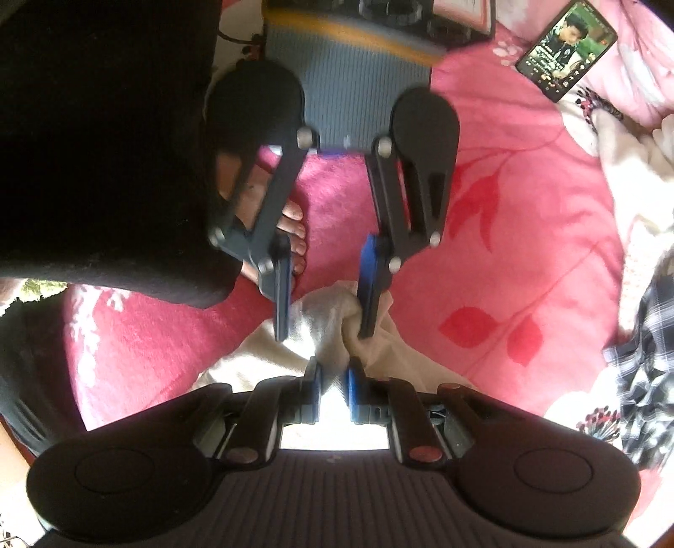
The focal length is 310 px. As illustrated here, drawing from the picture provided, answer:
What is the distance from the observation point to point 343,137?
134 mm

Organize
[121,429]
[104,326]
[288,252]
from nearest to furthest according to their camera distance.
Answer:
[121,429] → [288,252] → [104,326]

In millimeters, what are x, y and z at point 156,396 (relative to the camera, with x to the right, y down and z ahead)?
(-167, 102, 251)

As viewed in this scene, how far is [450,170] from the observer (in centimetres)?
15.4

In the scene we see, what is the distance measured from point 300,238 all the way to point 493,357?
0.212 meters

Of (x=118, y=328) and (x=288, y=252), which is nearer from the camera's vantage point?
(x=288, y=252)

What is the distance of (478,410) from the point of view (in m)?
0.078

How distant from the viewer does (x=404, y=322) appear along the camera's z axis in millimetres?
260

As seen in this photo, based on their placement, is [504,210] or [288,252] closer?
[288,252]

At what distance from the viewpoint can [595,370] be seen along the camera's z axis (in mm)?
277

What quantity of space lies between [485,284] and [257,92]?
241mm

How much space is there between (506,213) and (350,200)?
0.151 meters

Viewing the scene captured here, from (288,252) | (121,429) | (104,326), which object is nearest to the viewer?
(121,429)

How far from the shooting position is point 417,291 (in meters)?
0.261

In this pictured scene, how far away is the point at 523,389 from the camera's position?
27.3 cm

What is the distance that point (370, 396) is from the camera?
0.103 metres

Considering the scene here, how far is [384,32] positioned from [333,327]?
13.9 centimetres

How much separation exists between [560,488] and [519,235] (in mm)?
278

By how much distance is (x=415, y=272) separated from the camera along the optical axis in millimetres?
260

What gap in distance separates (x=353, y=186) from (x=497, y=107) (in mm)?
187

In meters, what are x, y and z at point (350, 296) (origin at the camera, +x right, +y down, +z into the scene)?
(0.009, 0.004, 0.170)

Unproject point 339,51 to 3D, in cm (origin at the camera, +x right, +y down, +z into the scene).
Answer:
(0.3, -10.4, 10.9)

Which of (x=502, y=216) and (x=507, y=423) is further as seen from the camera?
(x=502, y=216)
